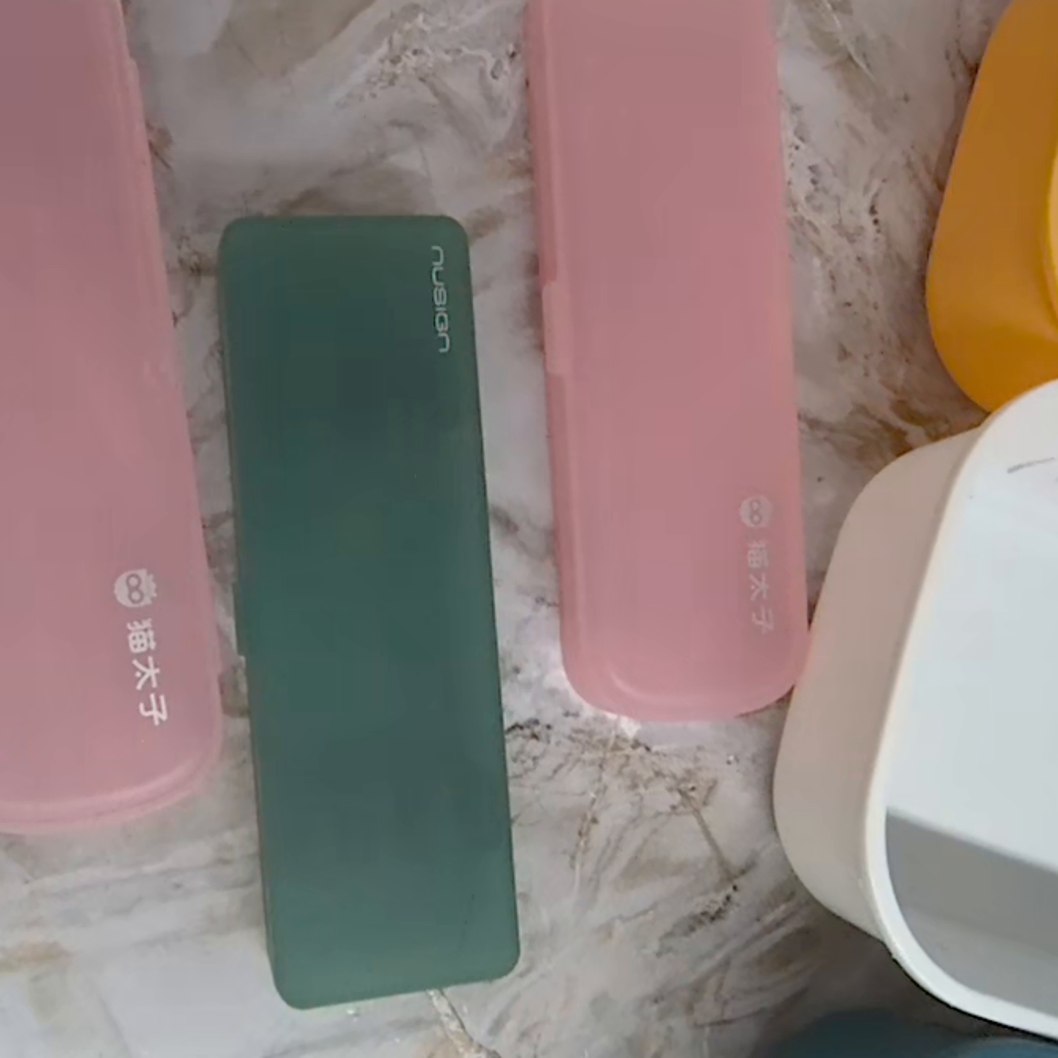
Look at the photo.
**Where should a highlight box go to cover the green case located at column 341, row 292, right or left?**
left

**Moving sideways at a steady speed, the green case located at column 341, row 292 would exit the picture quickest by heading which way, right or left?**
left

